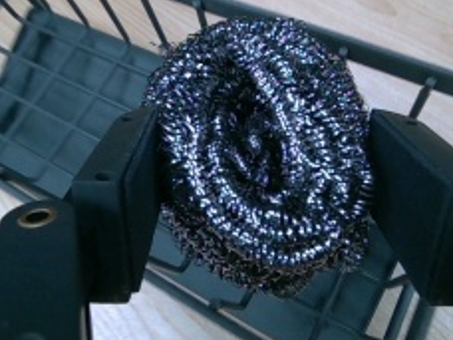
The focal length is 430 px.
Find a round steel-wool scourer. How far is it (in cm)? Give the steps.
Pixel: (253, 92)
Opposite edges: (242, 18), (285, 295)
Size in the image = √((285 − 242)² + (295 − 18)²) = 280 px
Real size ≈ 6.5 cm
Depth = focal length × real size ÷ size in the image = 430 × 6.5 ÷ 280 = 10.0 cm
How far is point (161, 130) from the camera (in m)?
0.098
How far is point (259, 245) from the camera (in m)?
0.087
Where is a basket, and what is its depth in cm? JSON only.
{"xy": [30, 24], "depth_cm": 23.7}
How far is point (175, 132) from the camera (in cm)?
9.6
